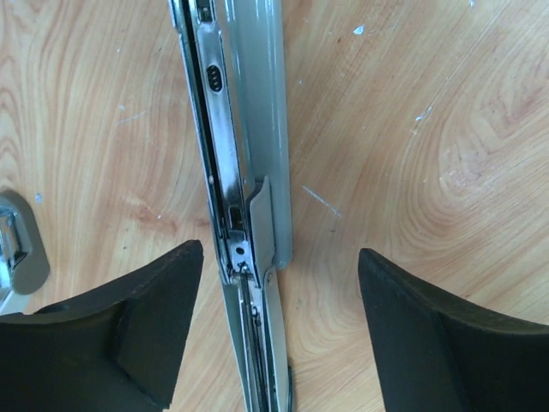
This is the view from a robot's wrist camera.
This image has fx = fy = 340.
Q1. What's the camera's distance to pixel (0, 127)?
A1. 188 mm.

Q2. What's the camera's distance to pixel (491, 185)?
A2. 133 mm.

Q3. What's the camera's distance to pixel (133, 206)?
A3. 188 mm.

Q4. What's the camera's distance to pixel (190, 125)?
A4. 157 mm.

Q5. What's the camera's distance to pixel (267, 189)?
A5. 146 mm.

Q6. What's the camera's distance to pixel (465, 102)?
A6. 123 mm.

